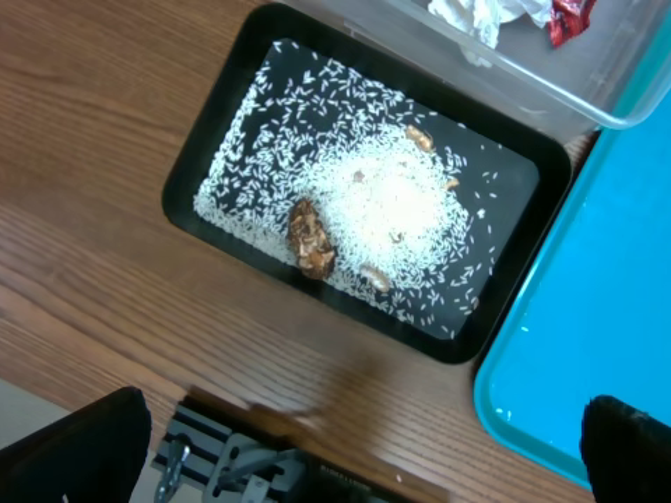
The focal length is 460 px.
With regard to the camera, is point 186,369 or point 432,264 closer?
point 432,264

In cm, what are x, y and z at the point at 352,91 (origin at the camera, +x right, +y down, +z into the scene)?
(1.5, -13.1, 37.3)

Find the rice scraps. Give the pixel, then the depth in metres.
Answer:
(387, 210), 0.373 metres

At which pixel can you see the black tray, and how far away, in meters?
(188,197), 0.386 meters

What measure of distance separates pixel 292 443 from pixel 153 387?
0.129 m

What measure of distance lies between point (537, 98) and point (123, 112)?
329 millimetres

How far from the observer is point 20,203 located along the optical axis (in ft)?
1.337

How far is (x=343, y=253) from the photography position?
37.8 cm

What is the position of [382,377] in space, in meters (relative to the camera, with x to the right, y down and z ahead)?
(0.040, 0.106, 0.379)

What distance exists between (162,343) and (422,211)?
24.7 cm

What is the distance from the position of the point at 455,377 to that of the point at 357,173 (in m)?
0.188

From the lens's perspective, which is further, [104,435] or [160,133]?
[160,133]

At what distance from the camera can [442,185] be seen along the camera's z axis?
0.368m

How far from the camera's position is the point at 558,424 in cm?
36.4

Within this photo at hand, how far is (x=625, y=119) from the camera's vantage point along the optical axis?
25.4 cm

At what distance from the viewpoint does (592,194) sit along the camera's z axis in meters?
0.355

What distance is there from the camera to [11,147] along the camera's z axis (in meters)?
0.407

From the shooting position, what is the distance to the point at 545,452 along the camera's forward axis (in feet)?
1.190

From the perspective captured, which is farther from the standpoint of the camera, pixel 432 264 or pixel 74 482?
pixel 432 264
